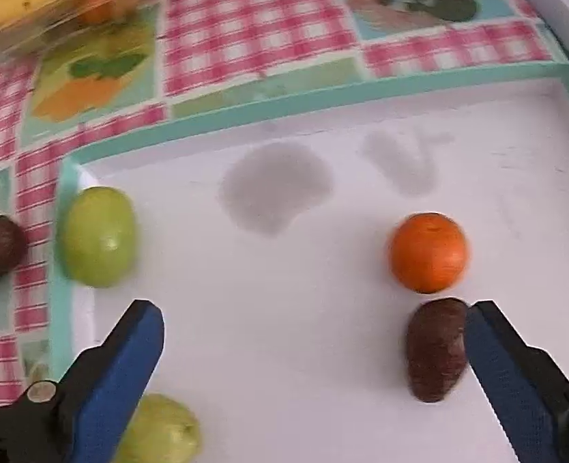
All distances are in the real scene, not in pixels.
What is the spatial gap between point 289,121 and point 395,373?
0.443ft

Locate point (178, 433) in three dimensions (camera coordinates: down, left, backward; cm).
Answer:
(8.3, 4.4, -15.4)

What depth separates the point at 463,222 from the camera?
19.2 cm

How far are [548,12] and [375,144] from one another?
0.571 ft

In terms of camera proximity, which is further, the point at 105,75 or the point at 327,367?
the point at 105,75

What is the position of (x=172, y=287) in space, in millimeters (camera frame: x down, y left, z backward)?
(29, 57, -205)

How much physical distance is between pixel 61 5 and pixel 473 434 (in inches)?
14.31

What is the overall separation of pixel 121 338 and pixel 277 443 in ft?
0.374

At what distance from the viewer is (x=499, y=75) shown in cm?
18.9

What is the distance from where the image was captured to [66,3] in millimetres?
238

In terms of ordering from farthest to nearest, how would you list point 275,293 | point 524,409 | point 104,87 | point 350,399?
point 104,87
point 275,293
point 350,399
point 524,409

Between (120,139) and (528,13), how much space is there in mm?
272

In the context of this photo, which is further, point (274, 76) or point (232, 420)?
point (274, 76)

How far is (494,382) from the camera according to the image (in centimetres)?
8.7

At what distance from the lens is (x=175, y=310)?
202 mm

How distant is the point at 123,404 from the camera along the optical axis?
8.6 cm

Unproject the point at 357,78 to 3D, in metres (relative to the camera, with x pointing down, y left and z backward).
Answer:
(-0.087, -0.041, -0.225)

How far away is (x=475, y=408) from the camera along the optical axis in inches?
6.50

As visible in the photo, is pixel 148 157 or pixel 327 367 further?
pixel 148 157

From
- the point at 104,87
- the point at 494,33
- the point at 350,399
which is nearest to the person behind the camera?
the point at 350,399

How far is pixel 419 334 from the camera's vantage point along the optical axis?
156mm

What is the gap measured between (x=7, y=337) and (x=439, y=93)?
11.46 inches

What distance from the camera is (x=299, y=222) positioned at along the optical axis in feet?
0.675
